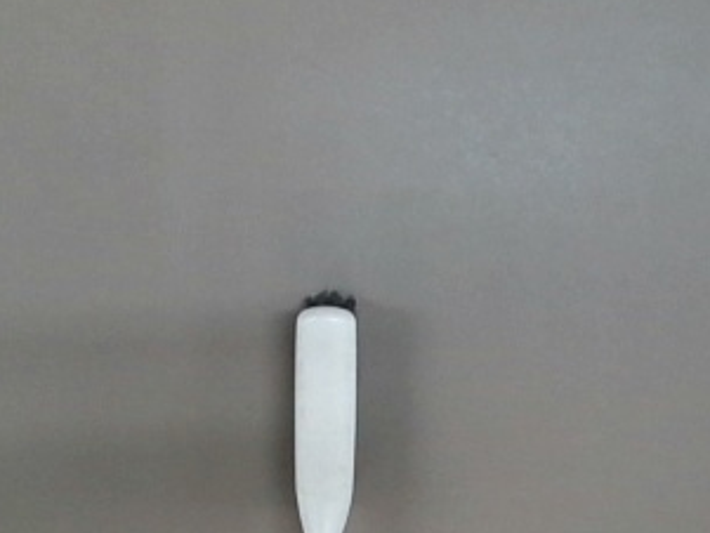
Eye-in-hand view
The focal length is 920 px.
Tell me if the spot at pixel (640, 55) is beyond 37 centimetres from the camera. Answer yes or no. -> yes
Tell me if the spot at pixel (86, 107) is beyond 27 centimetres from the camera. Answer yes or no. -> yes
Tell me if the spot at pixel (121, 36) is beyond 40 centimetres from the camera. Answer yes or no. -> yes
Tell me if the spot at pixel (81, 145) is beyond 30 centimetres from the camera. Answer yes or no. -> yes
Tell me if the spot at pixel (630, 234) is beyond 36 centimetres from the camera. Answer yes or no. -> yes
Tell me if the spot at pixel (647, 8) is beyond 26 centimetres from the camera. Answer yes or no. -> yes
